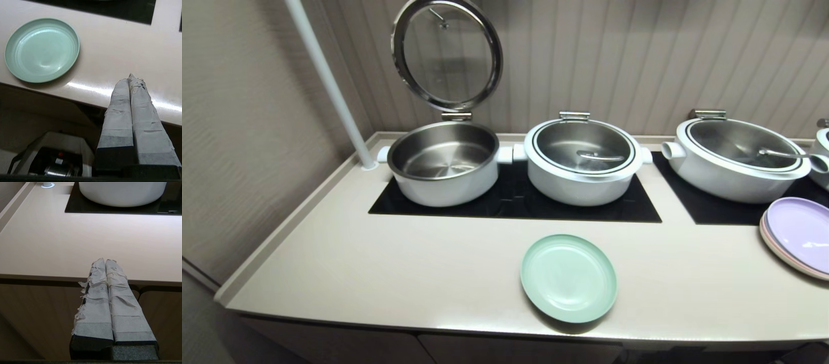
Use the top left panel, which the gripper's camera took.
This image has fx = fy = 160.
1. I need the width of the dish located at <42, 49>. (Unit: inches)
7.6 inches
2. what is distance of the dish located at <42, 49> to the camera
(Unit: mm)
438 millimeters
